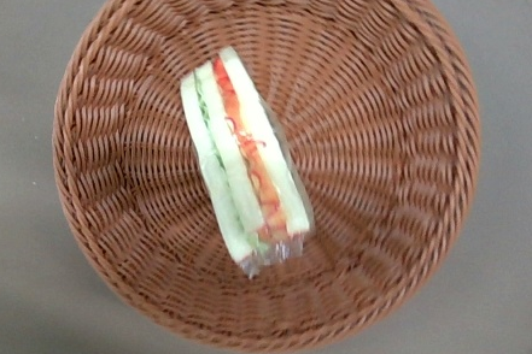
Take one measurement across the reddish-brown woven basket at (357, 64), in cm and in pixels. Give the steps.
Real span ≈ 28.7 cm
Opposite edges: (53, 140), (478, 140)
Span in the image = 478 − 53 = 425 px
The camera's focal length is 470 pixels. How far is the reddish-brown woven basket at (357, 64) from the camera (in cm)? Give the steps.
Depth = focal length × real span ÷ span in the image = 470 × 28.7 ÷ 425 = 31.7 cm
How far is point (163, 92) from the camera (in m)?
0.35
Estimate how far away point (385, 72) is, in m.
0.34
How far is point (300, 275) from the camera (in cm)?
38.5
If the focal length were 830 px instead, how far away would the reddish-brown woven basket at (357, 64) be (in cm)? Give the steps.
Depth = focal length × real span ÷ span in the image = 830 × 28.7 ÷ 425 = 56.0 cm
